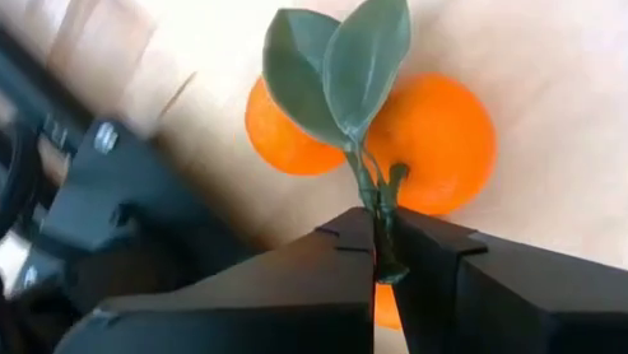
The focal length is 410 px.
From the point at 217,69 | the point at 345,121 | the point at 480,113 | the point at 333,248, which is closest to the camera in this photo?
the point at 333,248

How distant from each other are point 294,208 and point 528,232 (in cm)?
8.9

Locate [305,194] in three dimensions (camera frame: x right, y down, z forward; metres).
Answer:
(-0.003, 0.007, 0.169)

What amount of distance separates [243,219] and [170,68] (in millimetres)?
72

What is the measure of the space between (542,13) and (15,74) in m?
0.215

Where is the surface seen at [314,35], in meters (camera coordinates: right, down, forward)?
(0.000, -0.038, 0.109)

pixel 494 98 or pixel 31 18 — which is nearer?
pixel 494 98

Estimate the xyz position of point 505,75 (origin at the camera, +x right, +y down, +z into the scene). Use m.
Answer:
(0.063, -0.034, 0.131)

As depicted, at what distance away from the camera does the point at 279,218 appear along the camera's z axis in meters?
0.176

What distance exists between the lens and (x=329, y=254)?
0.210 feet

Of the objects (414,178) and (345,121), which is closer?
(345,121)

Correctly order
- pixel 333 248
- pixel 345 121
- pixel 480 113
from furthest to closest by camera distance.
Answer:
pixel 480 113, pixel 345 121, pixel 333 248

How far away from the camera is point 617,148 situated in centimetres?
12.4

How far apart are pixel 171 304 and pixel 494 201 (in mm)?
128

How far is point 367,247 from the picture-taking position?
6.7cm

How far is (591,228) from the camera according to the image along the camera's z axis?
13.3cm

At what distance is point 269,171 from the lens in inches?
6.77

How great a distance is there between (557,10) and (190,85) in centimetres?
14.0

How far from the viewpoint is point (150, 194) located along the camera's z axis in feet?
0.567

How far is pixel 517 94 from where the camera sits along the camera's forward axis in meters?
0.131

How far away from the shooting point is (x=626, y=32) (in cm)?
11.6

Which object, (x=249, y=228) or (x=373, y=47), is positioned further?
(x=249, y=228)
